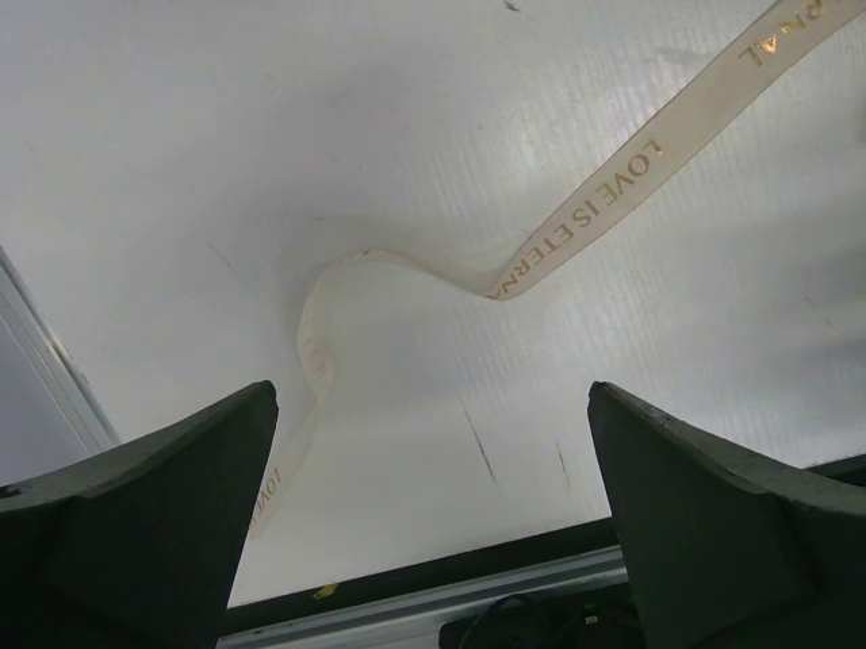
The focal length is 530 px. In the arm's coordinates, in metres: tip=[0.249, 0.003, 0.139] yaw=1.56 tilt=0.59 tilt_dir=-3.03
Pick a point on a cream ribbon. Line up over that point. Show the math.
Cream ribbon: pixel (794, 26)
Spot straight below the gripper: (453, 292)
Offset right in the image ≈ 0.141 m
Offset up in the image ≈ 0.118 m
Image right, in the arm's axes = (cos(yaw), sin(yaw)) = (cos(1.56), sin(1.56)) = (0.011, 1.000)
Image up, in the arm's axes = (-sin(yaw), cos(yaw)) = (-1.000, 0.011)
Move = offset right * image right + offset up * image up = 0.141 * (0.011, 1.000) + 0.118 * (-1.000, 0.011) = (-0.116, 0.142) m
Target = tip + move = (0.249, 0.003) + (-0.116, 0.142) = (0.133, 0.145) m
Distance to move = sqrt((-0.116)^2 + 0.142^2) = 0.183 m
Lined up before the move (within 0.02 m)? 0.183 >= 0.02, so no
